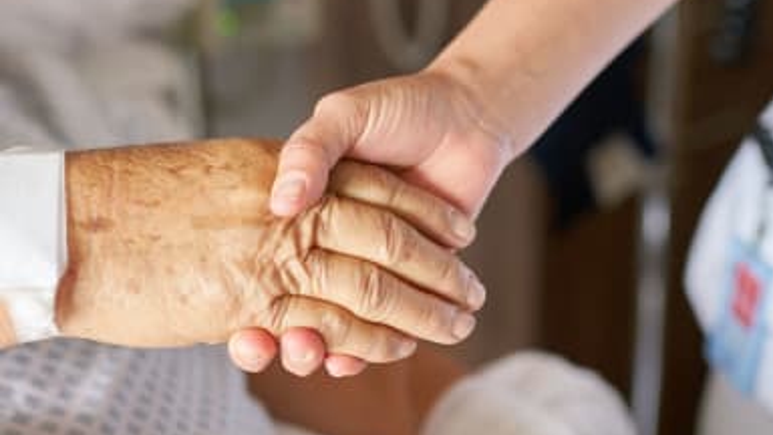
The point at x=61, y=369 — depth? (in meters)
The camera is 1.13 meters from the point at x=61, y=369.

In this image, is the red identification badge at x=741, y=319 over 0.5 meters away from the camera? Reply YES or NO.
YES.

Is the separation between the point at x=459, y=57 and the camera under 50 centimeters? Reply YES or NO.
NO.

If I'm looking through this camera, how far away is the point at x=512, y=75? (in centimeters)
About 110 centimeters.

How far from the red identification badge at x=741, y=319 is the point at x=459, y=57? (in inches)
About 10 inches.

